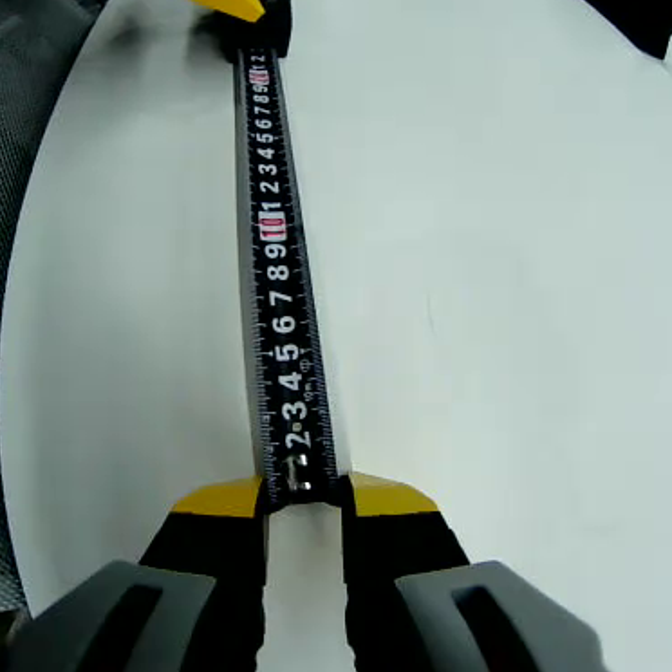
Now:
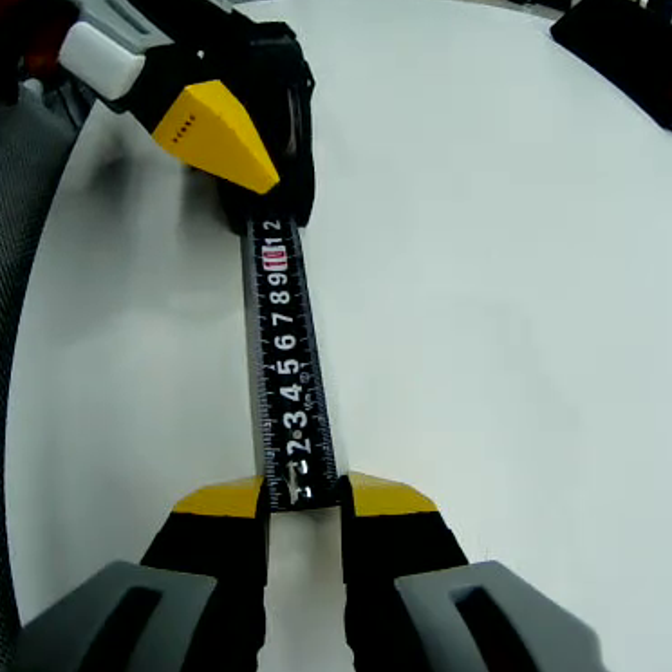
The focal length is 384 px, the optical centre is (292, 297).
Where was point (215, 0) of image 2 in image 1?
out of view
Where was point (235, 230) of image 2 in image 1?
[228, 65]
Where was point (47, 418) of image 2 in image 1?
[58, 203]
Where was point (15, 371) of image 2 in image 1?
[33, 178]
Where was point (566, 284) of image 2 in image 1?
[509, 121]
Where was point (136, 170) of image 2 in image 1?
[146, 36]
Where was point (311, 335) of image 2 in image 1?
[280, 117]
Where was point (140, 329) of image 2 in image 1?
[144, 131]
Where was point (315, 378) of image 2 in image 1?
[280, 143]
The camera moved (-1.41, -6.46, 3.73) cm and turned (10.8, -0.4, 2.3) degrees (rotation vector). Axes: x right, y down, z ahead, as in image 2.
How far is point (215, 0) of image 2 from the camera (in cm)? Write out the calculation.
Match in image 1: out of view, so can't triangulate
Estimated depth ≈ 15.9 cm
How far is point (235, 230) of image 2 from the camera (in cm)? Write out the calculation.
Match in image 1: (228, 65)
Lens distortion: too large to triangulate
Estimated depth ≈ 18.0 cm
